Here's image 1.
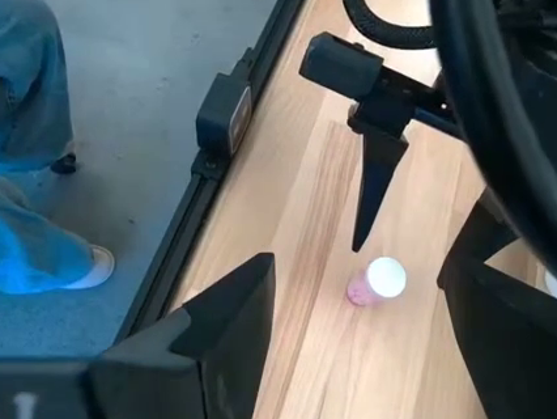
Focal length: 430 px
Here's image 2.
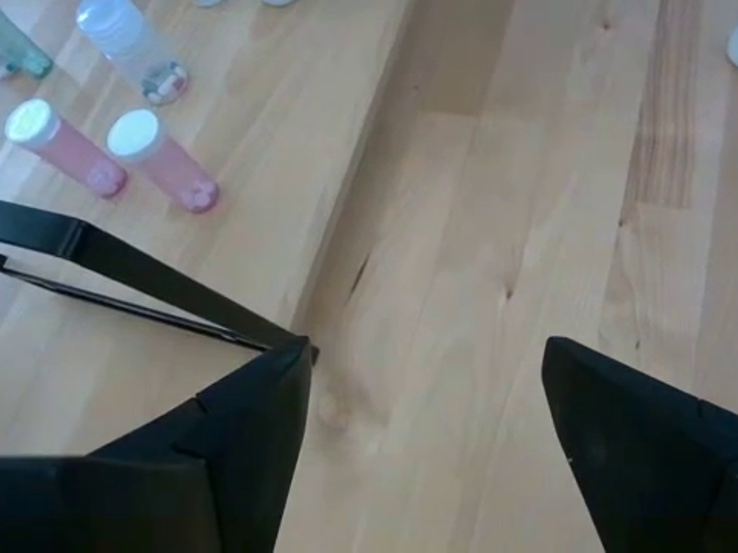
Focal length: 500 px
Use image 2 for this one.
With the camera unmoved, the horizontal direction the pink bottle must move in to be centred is right.
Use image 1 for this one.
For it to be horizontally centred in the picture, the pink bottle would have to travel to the left.
